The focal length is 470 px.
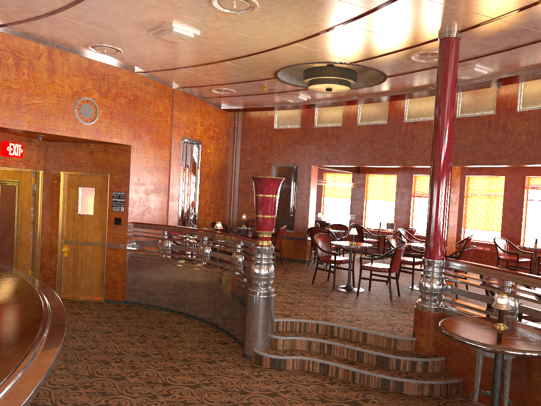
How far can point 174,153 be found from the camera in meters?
8.26

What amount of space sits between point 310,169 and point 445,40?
16.9 feet

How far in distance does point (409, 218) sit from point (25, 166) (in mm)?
8281

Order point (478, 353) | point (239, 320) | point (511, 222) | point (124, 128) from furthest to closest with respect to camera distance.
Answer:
point (511, 222) > point (124, 128) > point (239, 320) > point (478, 353)

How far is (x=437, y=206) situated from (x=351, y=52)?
2175 mm

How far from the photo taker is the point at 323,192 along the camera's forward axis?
10.6 m

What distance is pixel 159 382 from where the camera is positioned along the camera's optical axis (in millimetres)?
4451

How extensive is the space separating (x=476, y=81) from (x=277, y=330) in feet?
14.5

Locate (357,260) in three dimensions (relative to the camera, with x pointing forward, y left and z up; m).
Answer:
(10.62, -1.97, -1.16)

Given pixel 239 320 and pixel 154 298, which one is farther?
pixel 154 298

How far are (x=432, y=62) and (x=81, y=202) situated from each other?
5.52 m

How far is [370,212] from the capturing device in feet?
39.5

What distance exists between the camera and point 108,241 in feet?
23.8

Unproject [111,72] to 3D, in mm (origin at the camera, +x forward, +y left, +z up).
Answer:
(6764, 2300, 1982)

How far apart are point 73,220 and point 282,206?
442 cm

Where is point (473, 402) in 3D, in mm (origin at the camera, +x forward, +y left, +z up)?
(3915, -1693, -1608)

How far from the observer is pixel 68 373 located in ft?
14.9

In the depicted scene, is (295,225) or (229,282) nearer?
(229,282)

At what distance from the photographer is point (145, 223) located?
7.20 meters

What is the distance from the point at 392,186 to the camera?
11.7 metres

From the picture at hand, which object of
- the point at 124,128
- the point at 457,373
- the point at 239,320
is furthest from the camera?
the point at 124,128

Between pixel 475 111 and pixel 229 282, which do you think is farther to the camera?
pixel 475 111

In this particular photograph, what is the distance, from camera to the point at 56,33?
560cm
